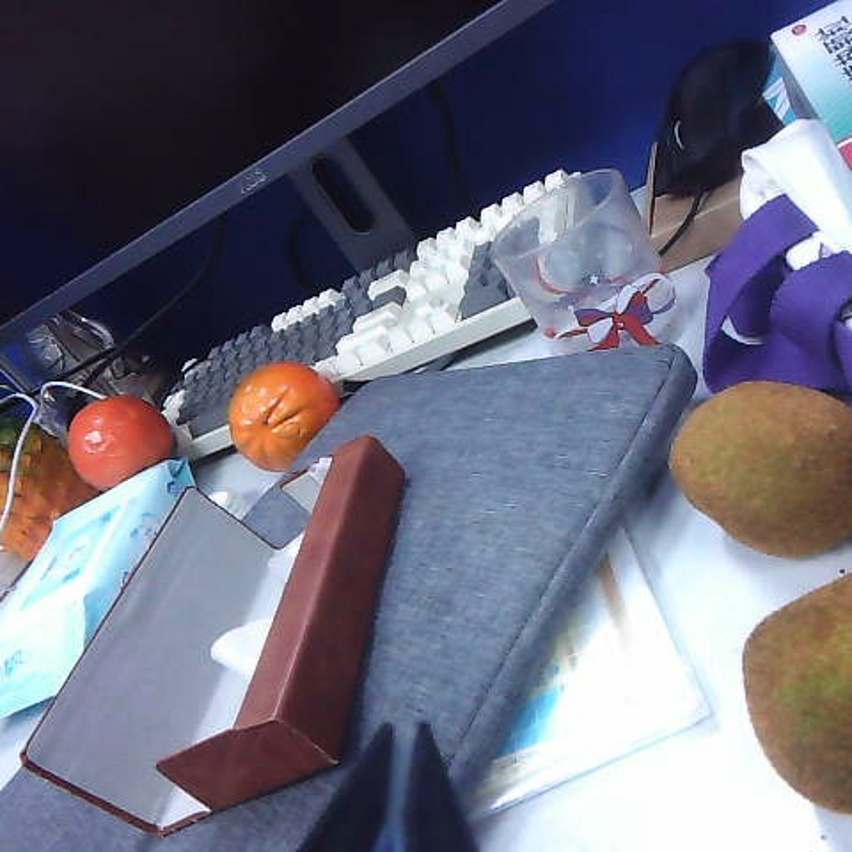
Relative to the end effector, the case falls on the left.
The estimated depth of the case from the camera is 29.4 cm.
